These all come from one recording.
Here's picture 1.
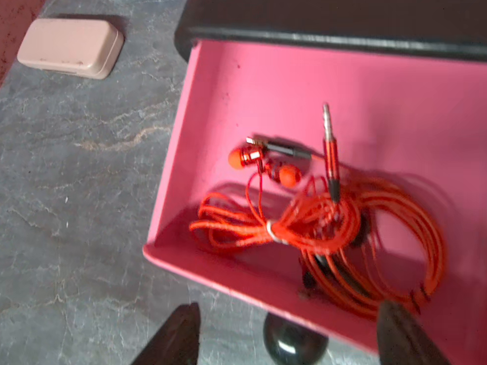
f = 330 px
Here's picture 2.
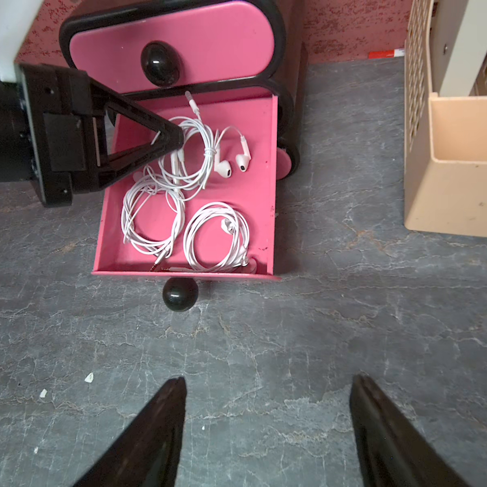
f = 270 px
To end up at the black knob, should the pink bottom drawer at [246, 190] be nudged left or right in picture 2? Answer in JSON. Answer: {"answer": "left"}
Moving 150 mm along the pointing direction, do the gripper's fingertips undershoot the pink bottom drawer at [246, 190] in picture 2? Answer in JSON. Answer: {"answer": true}
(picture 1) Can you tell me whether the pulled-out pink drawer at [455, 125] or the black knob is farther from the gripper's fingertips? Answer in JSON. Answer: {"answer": "pulled-out pink drawer"}
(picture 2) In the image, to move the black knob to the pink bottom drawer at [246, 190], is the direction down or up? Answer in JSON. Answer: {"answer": "down"}
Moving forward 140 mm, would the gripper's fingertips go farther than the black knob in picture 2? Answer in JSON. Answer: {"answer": false}
